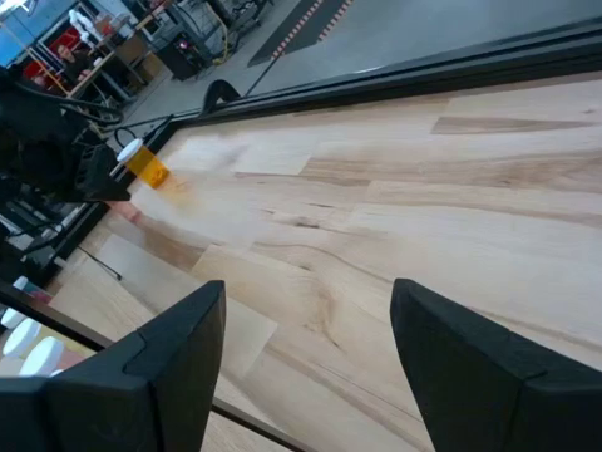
measured depth of the white cap at (39,365): 258 mm
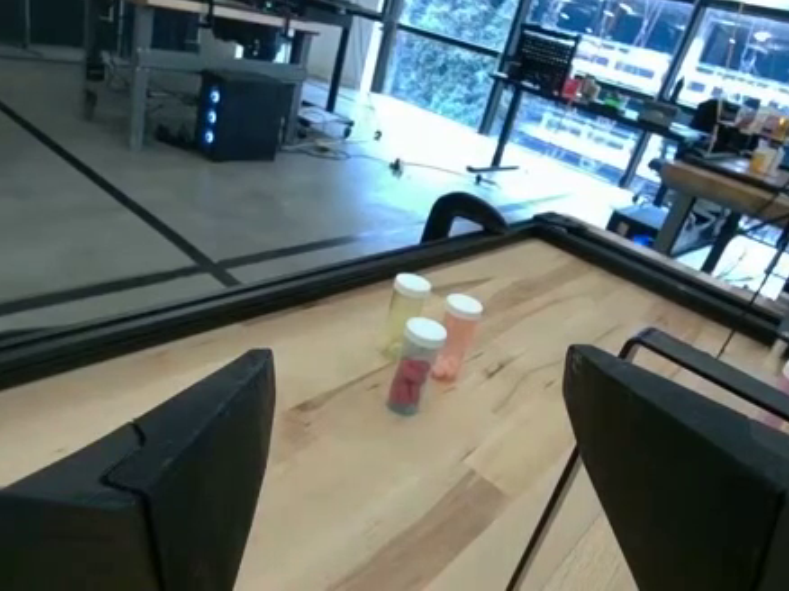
measured depth of the cap at (426,332): 366 mm
